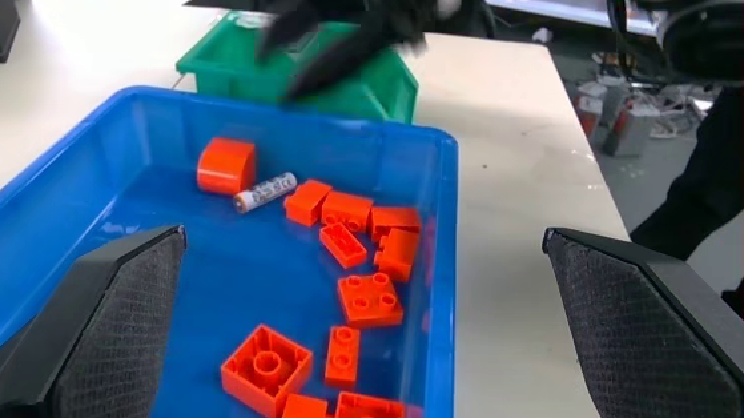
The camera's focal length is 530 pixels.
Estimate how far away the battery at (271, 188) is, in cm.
36.1
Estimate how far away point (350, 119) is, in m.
0.339
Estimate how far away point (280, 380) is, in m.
0.238
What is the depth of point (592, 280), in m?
0.086
